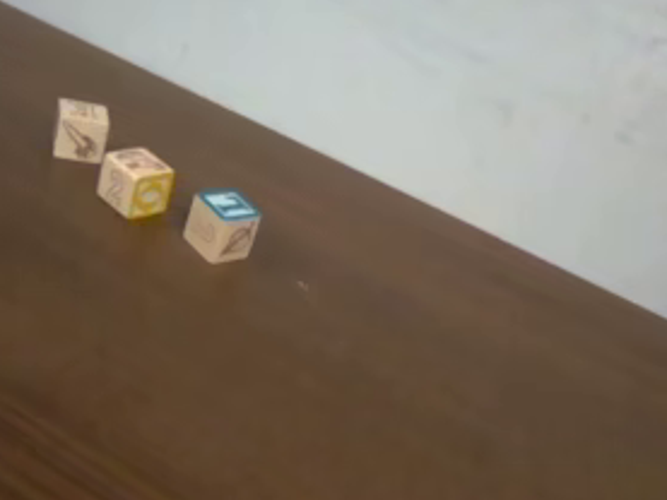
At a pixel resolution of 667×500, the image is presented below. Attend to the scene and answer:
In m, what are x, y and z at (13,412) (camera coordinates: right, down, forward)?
(-0.130, 0.066, 0.319)

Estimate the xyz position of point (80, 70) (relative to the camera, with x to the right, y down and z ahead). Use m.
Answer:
(-0.205, -0.146, 0.633)

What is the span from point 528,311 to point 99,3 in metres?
0.442

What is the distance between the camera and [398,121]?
623mm

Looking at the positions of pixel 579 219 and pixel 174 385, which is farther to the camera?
pixel 579 219

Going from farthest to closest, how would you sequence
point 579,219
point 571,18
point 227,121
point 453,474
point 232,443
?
point 227,121 → point 579,219 → point 571,18 → point 453,474 → point 232,443

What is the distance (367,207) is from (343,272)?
0.106 m

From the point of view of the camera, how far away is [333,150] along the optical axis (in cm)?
65.1

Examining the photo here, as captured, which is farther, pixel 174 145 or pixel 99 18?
pixel 99 18

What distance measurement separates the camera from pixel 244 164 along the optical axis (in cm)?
58.5

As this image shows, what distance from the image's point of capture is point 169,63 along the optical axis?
67.0cm

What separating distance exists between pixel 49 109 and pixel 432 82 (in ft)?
0.932

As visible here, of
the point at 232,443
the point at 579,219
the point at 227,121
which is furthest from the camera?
the point at 227,121

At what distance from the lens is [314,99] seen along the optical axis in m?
0.640

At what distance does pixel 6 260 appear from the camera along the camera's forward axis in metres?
0.399

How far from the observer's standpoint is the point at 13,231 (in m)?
0.420

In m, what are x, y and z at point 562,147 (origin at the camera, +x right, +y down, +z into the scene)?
(0.173, -0.077, 0.587)

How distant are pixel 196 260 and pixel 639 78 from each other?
33.7cm

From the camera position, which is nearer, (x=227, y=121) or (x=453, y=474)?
(x=453, y=474)

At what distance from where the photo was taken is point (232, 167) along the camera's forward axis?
22.63 inches

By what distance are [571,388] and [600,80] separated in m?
0.227

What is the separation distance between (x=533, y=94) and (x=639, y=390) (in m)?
0.225

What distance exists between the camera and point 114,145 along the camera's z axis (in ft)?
1.779
